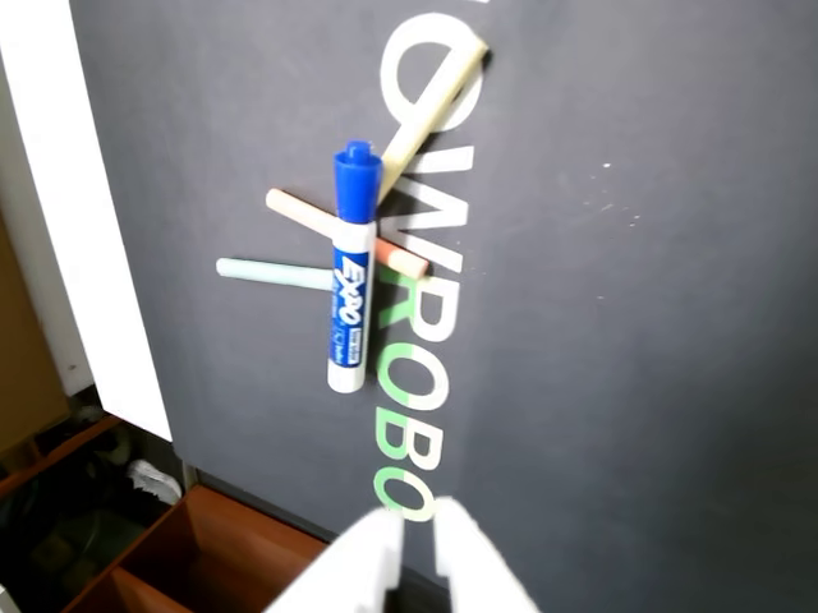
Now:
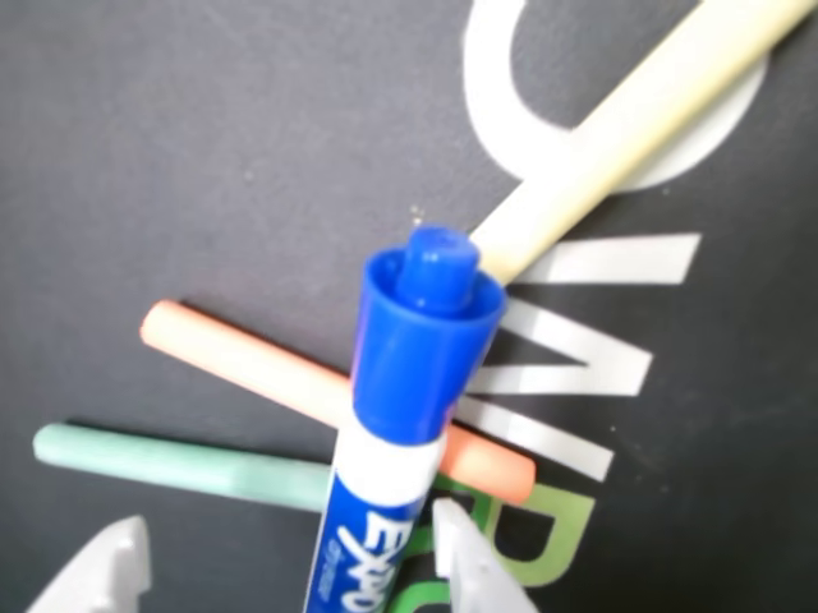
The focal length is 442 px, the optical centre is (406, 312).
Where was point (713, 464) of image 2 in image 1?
[502, 259]
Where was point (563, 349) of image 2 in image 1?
[432, 203]
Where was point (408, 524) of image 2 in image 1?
[362, 268]
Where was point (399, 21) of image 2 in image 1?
[357, 67]
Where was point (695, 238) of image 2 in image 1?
[471, 148]
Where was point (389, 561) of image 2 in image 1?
[356, 289]
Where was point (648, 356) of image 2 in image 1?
[466, 205]
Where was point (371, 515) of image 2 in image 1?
[344, 257]
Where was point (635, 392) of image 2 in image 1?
[465, 223]
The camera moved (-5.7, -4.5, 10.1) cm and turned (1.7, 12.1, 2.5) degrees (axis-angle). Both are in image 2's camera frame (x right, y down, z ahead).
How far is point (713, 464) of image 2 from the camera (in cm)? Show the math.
In image 1: (502, 259)
Lens distortion: small
Corrected for the turn = (502, 259) rotated by (-1.7, -12.1, -2.5) degrees = (405, 271)
Disparity in x = 405 − 713 = -308 px
Pixels from centre = 405 − 406 = -1 px
Depth = (focal length × move right − pixels from centre × move ahead) / disparity = (442 × (-5.7) − (-1) × 10.1) / (-308) = (-2519.4 − (-10.1)) / (-308) = -2509.3 / (-308) = 8.1 cm
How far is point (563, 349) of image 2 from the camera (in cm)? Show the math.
In image 1: (432, 203)
Lens distortion: small
Corrected for the turn = (432, 203) rotated by (-1.7, -12.1, -2.5) degrees = (334, 217)
Disparity in x = 334 − 563 = -229 px
Pixels from centre = 334 − 406 = -72 px
Depth = (focal length × move right − pixels from centre × move ahead) / disparity = (442 × (-5.7) − (-72) × 10.1) / (-229) = (-2519.4 − (-727.2)) / (-229) = -1792.2 / (-229) = 7.8 cm
